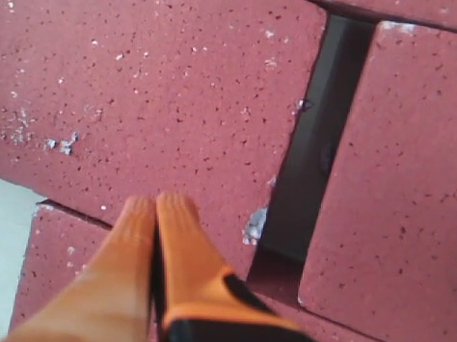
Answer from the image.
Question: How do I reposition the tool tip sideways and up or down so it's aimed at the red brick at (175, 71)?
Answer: 0.8 centimetres right; 1.3 centimetres up

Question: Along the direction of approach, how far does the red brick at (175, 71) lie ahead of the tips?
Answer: around 9.6 centimetres

